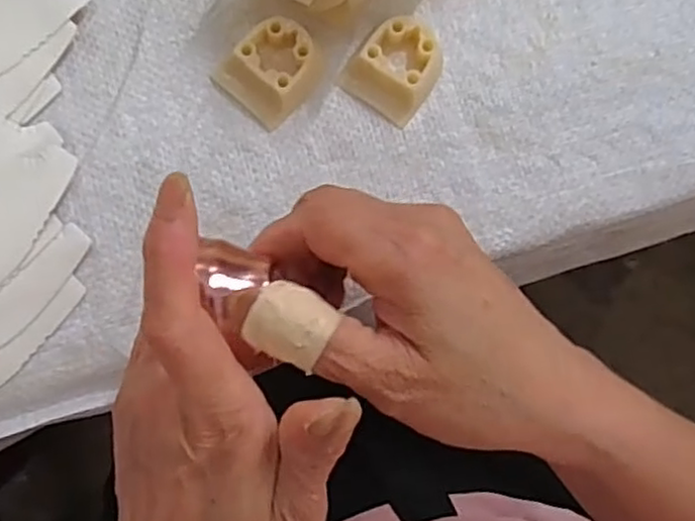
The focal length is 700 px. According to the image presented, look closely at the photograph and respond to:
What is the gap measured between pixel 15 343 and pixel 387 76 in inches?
7.77

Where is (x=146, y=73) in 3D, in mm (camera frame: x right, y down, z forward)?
(-91, -84, 310)

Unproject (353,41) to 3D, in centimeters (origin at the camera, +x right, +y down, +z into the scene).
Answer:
(0.2, -10.2, 32.8)

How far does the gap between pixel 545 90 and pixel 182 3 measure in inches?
6.88

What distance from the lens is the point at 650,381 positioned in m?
1.109

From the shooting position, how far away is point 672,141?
1.131 ft

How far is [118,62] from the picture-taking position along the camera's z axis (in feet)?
1.015

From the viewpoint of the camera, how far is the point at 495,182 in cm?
33.0

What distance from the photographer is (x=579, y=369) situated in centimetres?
23.1

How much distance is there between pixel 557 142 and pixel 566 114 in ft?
0.049

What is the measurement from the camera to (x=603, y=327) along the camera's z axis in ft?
3.584

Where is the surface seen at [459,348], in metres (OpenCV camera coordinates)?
(0.032, 0.026, 0.209)

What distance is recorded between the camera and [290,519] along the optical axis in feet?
0.672

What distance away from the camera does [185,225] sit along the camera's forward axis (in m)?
0.184

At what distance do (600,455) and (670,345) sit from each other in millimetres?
979

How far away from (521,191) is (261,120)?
0.125m

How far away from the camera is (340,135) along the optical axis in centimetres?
32.1

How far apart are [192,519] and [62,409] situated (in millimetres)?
116
